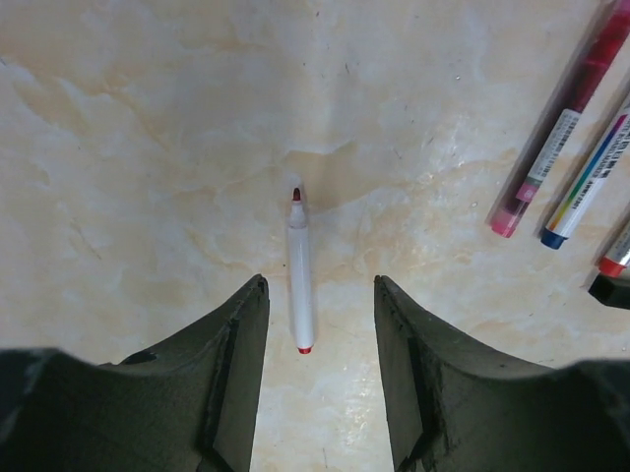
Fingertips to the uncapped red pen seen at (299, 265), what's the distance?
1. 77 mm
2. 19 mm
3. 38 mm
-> 3.
